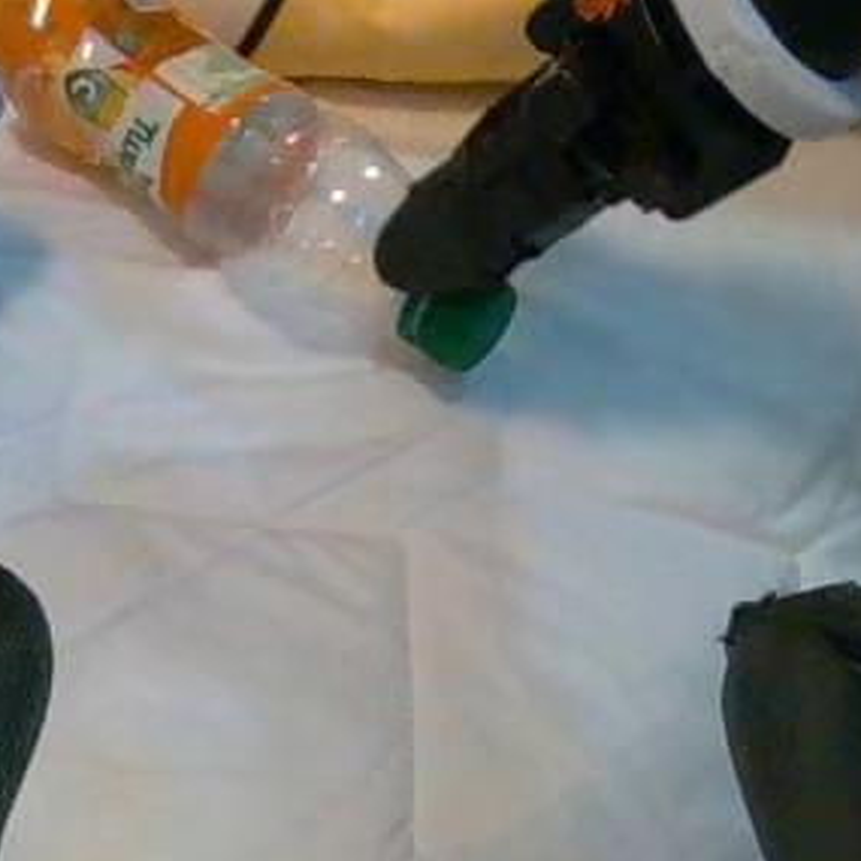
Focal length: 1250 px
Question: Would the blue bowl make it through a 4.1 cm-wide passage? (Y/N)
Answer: no blue bowl in view

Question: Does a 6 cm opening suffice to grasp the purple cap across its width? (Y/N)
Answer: purple cap not visible

